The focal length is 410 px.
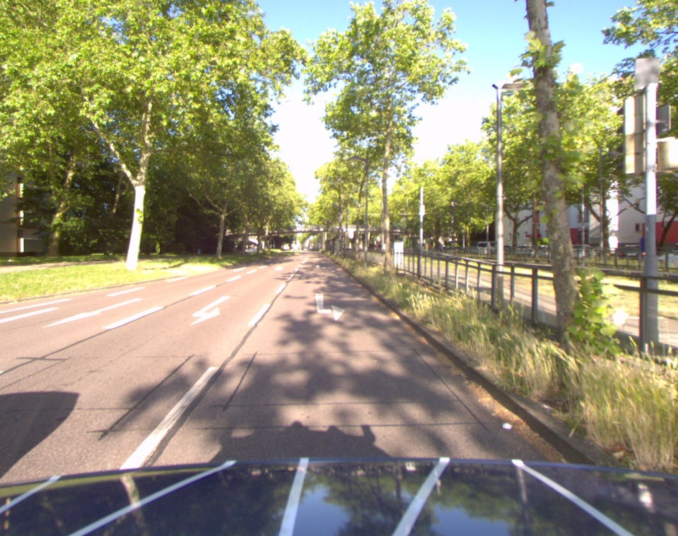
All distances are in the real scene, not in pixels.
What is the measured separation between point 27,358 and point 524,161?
34024 mm

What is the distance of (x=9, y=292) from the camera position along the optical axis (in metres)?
12.9

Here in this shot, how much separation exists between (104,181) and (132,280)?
23.9 m

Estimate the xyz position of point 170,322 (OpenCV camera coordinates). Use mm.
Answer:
(-4075, 1291, 9566)

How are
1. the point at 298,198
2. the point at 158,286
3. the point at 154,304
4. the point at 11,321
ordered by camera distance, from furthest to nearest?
the point at 298,198 > the point at 158,286 > the point at 154,304 > the point at 11,321

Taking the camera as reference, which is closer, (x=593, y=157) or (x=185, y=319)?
(x=593, y=157)

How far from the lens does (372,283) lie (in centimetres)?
1469

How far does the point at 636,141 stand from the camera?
6018 millimetres

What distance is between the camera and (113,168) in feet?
126

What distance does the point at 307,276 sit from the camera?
2221 cm

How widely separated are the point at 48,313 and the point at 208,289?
6.37 m

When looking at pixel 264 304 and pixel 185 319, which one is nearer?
pixel 185 319

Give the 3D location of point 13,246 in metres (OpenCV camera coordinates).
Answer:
(-32.46, -2.14, 38.13)

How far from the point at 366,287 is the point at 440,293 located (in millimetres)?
4243

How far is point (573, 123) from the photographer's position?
4.39 m

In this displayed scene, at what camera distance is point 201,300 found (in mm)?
13460

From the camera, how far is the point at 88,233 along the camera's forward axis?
35314 millimetres

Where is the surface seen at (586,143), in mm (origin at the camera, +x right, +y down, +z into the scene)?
(2458, -1263, 4393)

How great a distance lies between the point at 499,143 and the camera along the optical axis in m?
8.01

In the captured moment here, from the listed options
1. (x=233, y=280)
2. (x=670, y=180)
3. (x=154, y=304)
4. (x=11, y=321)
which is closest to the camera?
(x=670, y=180)

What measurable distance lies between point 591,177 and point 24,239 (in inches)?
1927

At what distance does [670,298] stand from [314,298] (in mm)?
9897

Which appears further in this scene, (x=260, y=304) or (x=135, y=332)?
(x=260, y=304)
